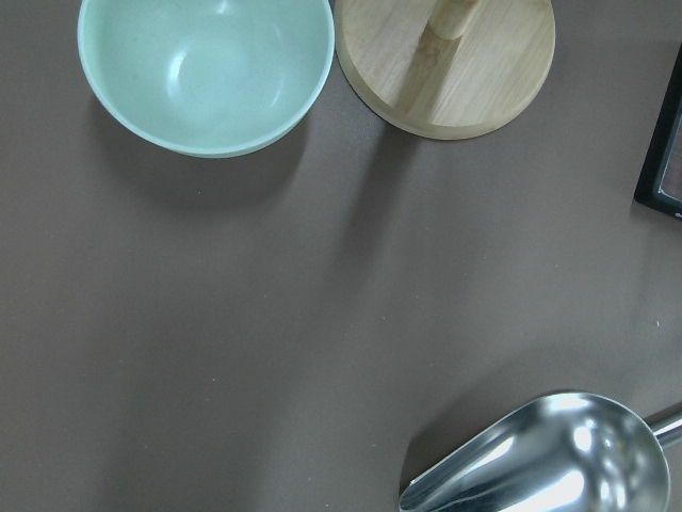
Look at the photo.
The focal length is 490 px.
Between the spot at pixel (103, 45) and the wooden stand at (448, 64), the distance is 20.7 cm.
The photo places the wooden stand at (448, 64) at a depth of 32.2 cm.
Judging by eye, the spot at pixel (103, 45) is 27.1 cm from the camera.
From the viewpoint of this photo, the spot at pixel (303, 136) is 32.0 cm away.
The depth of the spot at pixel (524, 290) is 32.2 cm.
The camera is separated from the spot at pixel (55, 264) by 29.8 cm.
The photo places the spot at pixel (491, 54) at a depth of 32.5 cm.
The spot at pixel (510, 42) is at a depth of 32.8 cm.
